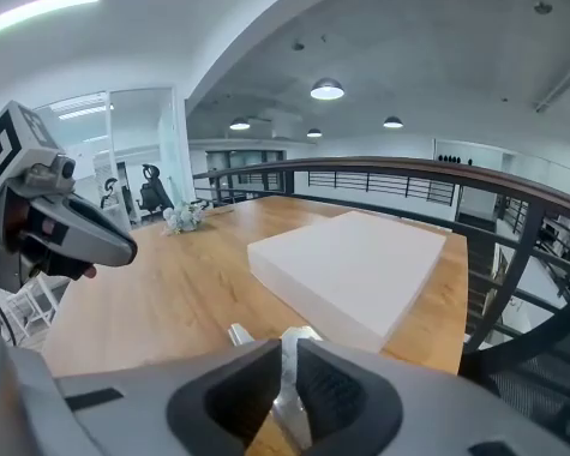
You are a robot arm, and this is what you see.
Under 300mm from the camera, pixel [283, 322]?
Yes
Under 100mm from the camera, pixel [221, 342]?
No
Under 1000mm from the camera, pixel [312, 209]?
Yes
Under 1200mm from the camera, pixel [208, 85]?
No
Under 300mm from the camera, pixel [372, 315]?
Yes
Under 10000mm from the camera, pixel [389, 148]?
Yes
What's the range from the camera to pixel [139, 215]?
4388mm
Q: distance between pixel [389, 148] and pixel [312, 209]?
6507mm
